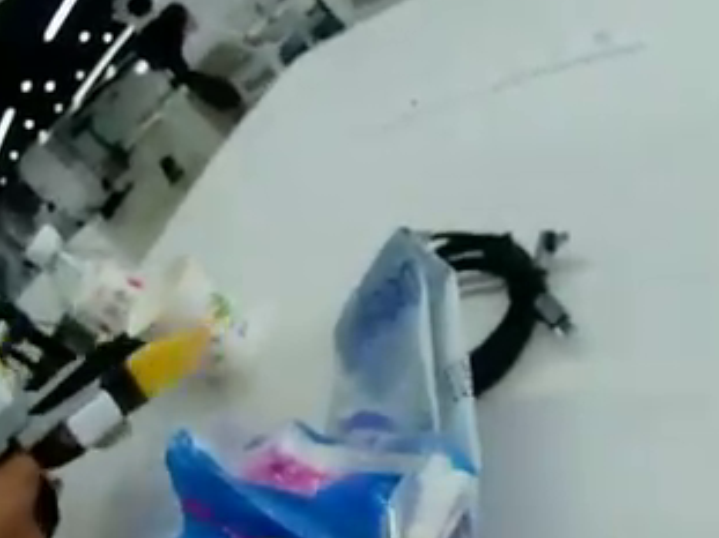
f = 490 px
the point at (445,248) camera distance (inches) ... 10.8
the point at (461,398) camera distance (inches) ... 5.3
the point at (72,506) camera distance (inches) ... 16.0
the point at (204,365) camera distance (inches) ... 13.5
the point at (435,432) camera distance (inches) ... 5.0
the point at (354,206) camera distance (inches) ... 16.1
